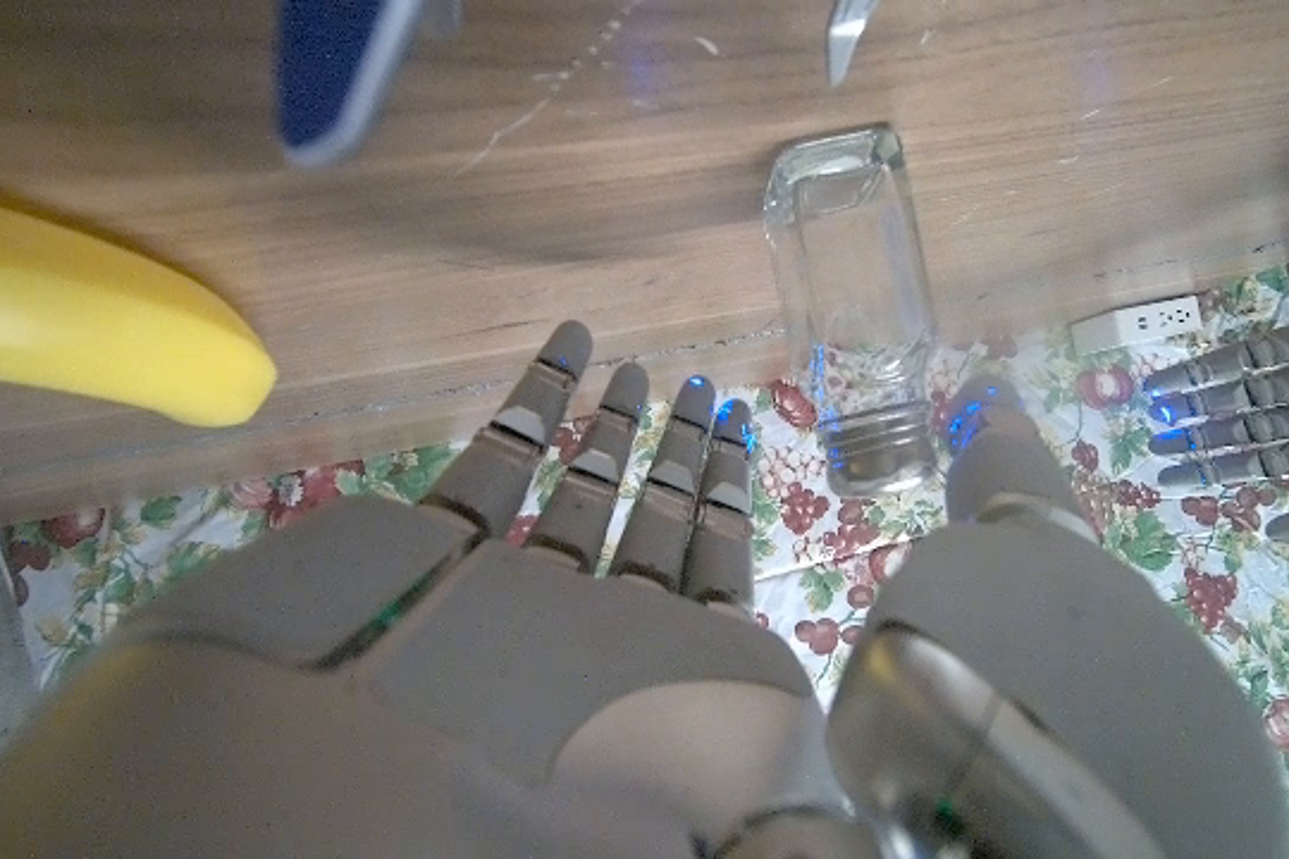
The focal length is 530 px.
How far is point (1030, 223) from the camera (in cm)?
27.6
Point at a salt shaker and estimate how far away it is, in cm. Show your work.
Pixel: (839, 215)
Edges: (787, 326), (930, 300)
Apparent size = sqrt((930 - 787)^2 + (326 - 300)^2) = 145 px
Physical size ≈ 4.2 cm
Depth = focal length * physical size / apparent size = 530 * 4.2 / 145 = 15.4 cm
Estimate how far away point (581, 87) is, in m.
0.116
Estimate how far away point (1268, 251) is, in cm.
52.3
